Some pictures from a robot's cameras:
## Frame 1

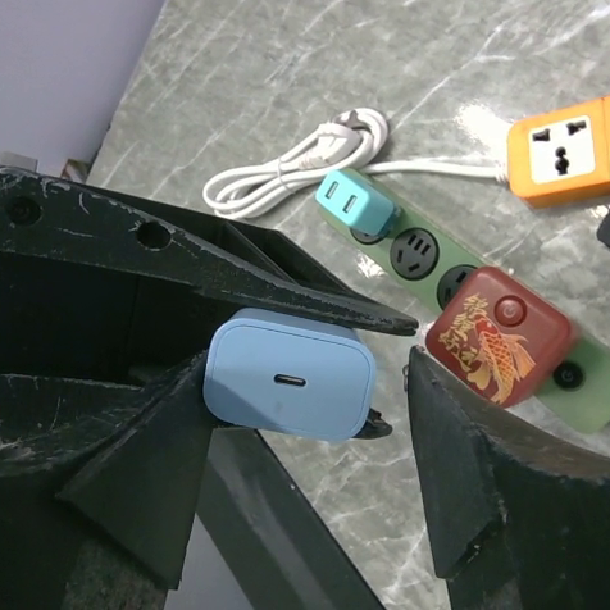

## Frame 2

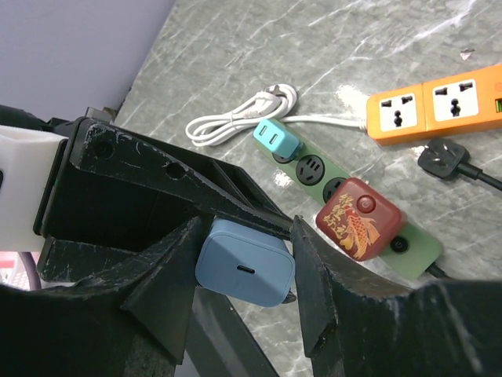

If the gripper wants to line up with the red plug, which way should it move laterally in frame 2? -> Right
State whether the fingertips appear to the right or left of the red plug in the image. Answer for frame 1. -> Left
